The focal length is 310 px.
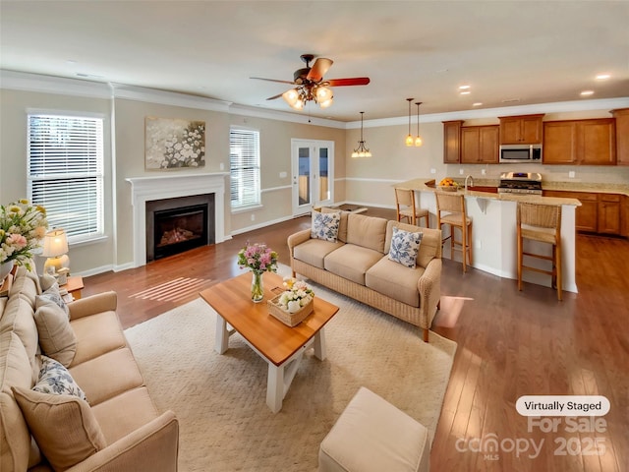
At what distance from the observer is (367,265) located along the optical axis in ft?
11.4

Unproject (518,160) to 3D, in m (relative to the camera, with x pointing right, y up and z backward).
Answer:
(4.52, 1.66, -6.79)

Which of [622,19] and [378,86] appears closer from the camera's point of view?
[622,19]

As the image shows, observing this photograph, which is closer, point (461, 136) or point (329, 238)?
point (329, 238)

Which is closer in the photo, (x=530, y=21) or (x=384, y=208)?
(x=530, y=21)

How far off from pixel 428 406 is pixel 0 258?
9.76 feet

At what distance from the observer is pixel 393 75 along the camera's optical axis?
4078 mm

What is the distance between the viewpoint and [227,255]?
5582mm

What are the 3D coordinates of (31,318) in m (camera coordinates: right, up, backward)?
(-1.71, -0.50, -1.86)

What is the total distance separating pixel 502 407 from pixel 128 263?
5.24 meters

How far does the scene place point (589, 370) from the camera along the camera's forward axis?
2.48 metres

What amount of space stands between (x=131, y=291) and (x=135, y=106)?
2847mm

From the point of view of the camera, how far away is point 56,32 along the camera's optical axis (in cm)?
263

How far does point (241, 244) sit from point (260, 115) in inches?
121

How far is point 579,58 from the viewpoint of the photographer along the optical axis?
3.47 m

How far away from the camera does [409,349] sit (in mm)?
2812

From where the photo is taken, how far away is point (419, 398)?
226 centimetres

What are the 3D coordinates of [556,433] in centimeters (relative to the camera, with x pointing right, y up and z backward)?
(156, -127, -198)

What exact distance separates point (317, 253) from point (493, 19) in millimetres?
2829

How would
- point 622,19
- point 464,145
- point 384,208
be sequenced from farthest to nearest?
1. point 384,208
2. point 464,145
3. point 622,19

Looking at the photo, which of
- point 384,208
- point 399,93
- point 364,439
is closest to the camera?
point 364,439

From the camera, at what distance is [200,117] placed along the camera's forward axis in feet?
18.6

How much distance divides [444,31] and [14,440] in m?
3.71
